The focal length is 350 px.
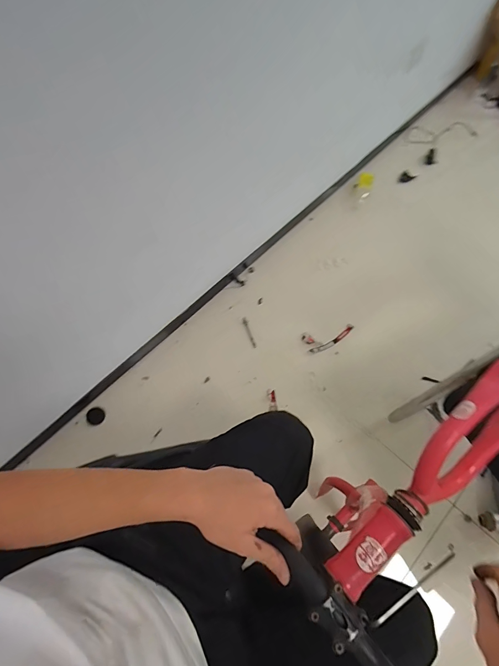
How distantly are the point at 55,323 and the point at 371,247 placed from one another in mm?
1081

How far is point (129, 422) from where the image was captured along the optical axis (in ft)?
3.41

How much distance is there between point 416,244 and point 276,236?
51.8cm

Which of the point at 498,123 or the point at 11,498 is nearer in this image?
the point at 11,498

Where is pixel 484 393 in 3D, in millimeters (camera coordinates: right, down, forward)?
(291, 74, 436)

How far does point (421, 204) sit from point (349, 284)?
0.45 metres

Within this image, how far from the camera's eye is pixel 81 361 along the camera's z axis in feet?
3.08

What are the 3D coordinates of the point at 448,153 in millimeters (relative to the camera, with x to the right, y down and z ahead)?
(903, -815, 1600)

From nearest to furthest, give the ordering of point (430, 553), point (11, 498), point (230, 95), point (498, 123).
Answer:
point (11, 498) < point (230, 95) < point (430, 553) < point (498, 123)

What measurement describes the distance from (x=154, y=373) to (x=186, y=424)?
0.19 metres

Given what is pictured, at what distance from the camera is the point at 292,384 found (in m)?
1.07

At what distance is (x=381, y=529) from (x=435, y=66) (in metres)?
1.60

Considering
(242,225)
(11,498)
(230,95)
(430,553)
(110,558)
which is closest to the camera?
(11,498)

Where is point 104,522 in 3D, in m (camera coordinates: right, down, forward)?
(-0.149, 0.195, 0.363)

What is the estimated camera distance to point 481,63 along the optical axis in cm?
156.8

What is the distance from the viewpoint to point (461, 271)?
124.6 cm

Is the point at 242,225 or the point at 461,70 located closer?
the point at 242,225

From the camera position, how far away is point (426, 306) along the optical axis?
1233 mm

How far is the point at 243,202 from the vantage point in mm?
1055

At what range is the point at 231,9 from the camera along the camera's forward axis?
527 millimetres

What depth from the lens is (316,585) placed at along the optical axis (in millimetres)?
387

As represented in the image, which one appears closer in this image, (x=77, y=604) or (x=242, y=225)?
(x=77, y=604)

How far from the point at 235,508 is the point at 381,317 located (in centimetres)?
100.4
